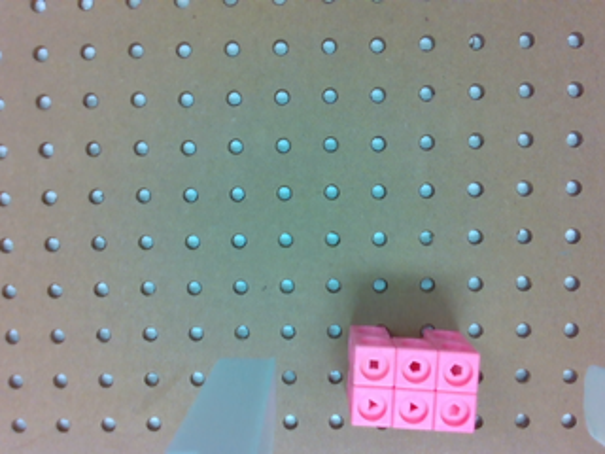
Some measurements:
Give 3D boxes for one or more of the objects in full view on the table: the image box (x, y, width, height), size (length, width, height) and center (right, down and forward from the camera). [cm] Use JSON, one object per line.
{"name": "pink plastic block", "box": [424, 329, 56, 64], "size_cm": [2.3, 1.9, 4.0], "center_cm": [7.4, 6.5, 29.4]}

